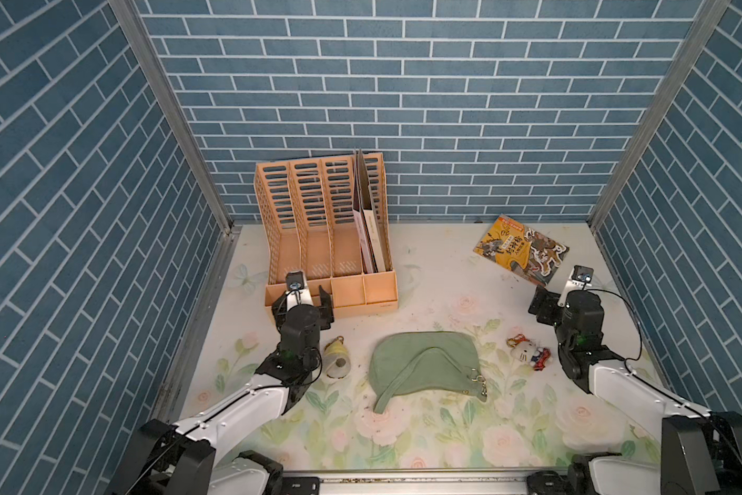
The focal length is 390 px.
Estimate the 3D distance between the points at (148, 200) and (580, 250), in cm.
116.5
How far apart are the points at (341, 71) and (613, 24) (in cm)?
60.2
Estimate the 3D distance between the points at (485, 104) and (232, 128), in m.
0.652
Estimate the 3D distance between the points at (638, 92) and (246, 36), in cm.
92.8
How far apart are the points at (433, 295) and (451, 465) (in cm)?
41.8
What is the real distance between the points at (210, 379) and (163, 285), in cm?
25.2
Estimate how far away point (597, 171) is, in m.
1.129
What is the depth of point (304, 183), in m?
1.057
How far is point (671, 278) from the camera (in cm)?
93.9
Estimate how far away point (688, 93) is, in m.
0.884
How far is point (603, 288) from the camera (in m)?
1.085
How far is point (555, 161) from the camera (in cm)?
109.7
